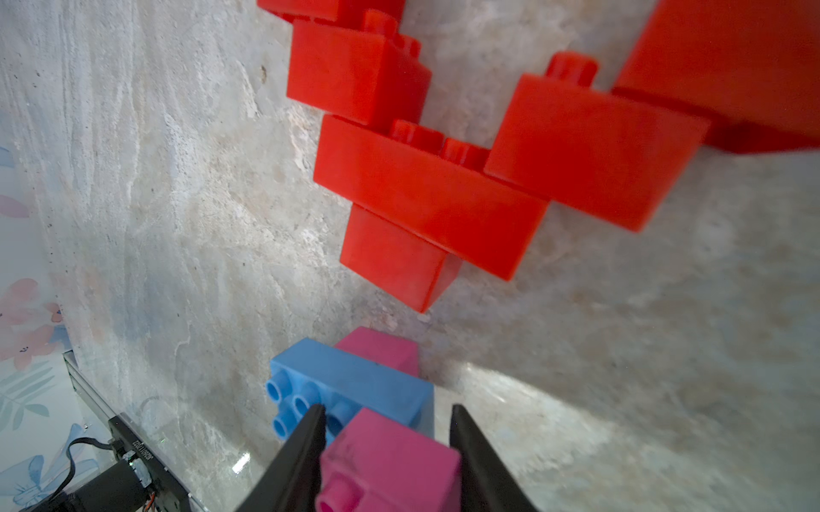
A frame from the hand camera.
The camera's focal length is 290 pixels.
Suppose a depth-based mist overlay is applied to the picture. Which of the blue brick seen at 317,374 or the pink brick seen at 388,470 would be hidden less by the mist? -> the pink brick
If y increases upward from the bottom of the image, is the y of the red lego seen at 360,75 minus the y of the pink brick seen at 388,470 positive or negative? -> positive
